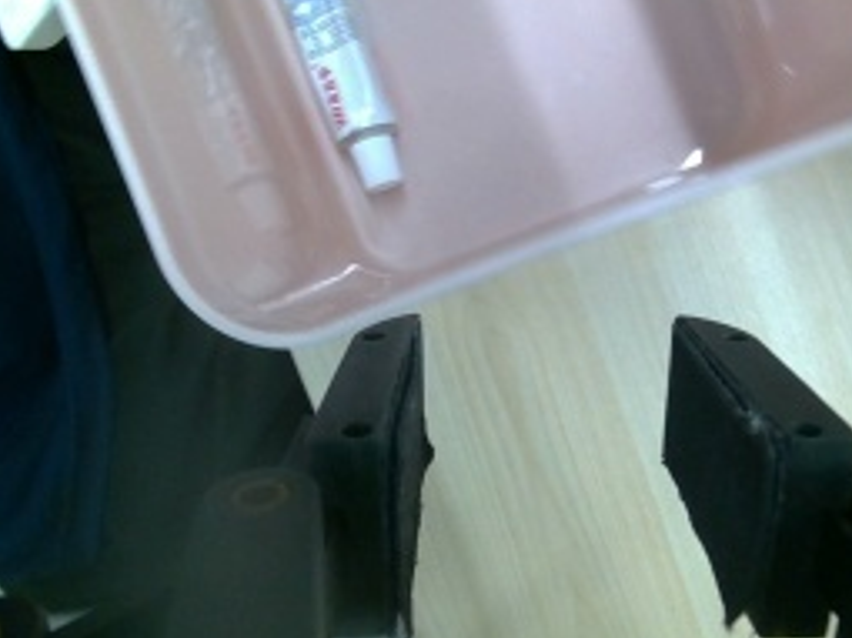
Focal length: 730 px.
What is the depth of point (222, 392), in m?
0.334
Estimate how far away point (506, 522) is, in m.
0.272
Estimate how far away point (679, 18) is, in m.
0.241
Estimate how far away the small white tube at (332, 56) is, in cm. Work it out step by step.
Real span ≈ 2.0 cm
Endpoints: (306, 66), (363, 45)
Span in the image = √((363 − 306)² + (66 − 45)²) = 61 px
Depth = focal length × real span ÷ span in the image = 730 × 2.0 ÷ 61 = 23.9 cm
